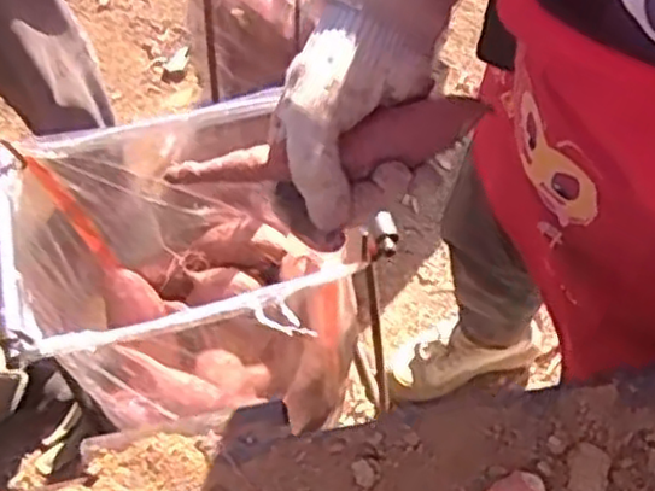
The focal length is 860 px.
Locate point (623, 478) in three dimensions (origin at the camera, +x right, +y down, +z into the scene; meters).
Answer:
(0.125, 0.099, 0.360)

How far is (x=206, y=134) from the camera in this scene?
2.590ft

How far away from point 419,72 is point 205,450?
0.222 metres

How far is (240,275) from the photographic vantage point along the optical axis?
0.938 metres

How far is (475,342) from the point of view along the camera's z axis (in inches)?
48.13

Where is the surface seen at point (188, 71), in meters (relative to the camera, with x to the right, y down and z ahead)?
(-0.258, -0.323, 1.609)

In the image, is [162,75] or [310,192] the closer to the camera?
[310,192]

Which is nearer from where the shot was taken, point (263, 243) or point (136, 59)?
point (263, 243)

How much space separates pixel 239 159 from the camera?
455 mm

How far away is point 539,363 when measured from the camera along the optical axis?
1289mm

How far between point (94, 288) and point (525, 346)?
2.130 feet

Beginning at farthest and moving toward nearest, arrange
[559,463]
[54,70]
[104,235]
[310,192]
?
[54,70], [104,235], [310,192], [559,463]

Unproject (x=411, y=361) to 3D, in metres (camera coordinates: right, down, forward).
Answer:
(0.124, 0.170, 1.253)

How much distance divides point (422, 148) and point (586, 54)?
157 mm

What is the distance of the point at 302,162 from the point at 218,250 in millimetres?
555

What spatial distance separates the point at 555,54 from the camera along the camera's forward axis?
13.66 inches

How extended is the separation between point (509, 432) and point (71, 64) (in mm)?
879

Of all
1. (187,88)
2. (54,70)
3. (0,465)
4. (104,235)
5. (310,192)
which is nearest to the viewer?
(310,192)

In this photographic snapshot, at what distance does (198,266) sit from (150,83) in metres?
0.727

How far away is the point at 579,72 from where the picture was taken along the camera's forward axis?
1.099 feet

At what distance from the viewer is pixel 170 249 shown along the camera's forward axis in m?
0.975

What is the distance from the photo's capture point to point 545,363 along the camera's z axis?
129.4 cm

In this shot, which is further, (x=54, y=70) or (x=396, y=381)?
(x=396, y=381)
